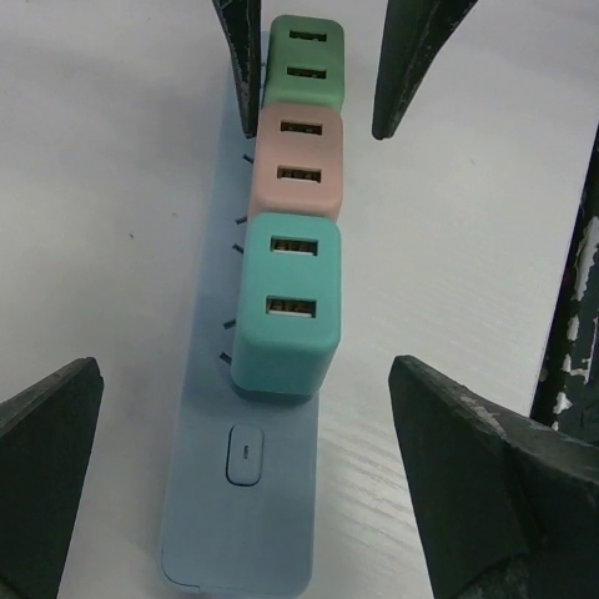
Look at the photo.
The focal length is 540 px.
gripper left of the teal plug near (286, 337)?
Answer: yes
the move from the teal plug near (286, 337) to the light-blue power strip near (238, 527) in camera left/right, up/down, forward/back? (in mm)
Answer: left by 12 mm; down by 55 mm; forward by 21 mm
